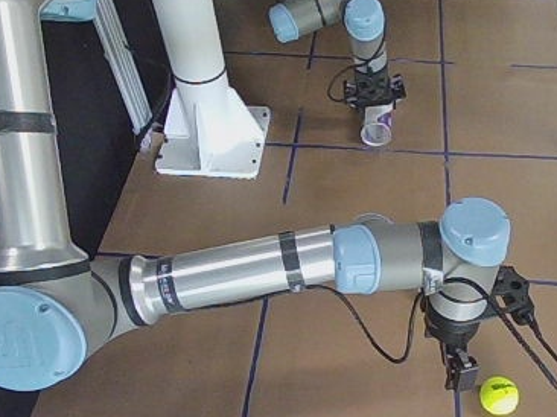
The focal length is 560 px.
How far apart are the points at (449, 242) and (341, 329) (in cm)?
58.4
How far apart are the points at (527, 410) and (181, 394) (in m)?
0.656
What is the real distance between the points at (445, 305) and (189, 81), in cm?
90.7
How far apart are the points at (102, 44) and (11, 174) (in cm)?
84.3
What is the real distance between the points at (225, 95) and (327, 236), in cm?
76.6
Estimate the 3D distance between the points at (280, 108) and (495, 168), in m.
0.611
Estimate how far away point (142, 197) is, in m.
1.367
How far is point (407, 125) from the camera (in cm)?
151.7
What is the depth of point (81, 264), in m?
0.605
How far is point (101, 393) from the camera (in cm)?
107.8
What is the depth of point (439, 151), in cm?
146.7
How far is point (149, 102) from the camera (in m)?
1.405
